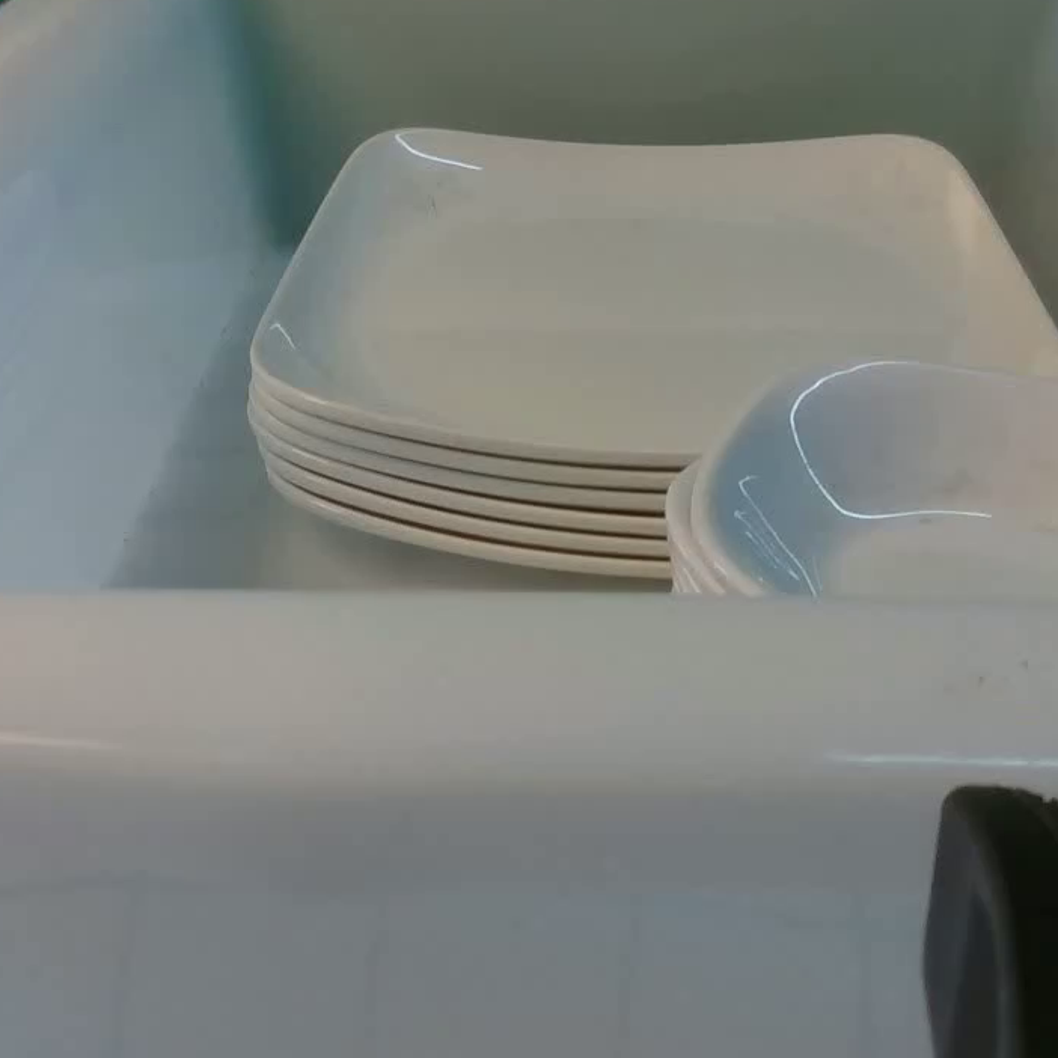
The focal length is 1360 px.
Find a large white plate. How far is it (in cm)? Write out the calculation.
Pixel: (550, 299)
Opposite edges: (275, 295), (1041, 305)
Span in pixels = sqrt((1041 - 275)^2 + (305 - 295)^2) = 766 px
Actual span ≈ 24.0 cm
Depth = focal length * actual span / span in pixels = 1360 * 24.0 / 766 = 42.6 cm
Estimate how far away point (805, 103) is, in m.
0.56
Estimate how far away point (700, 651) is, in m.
0.14
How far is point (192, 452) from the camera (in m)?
0.46
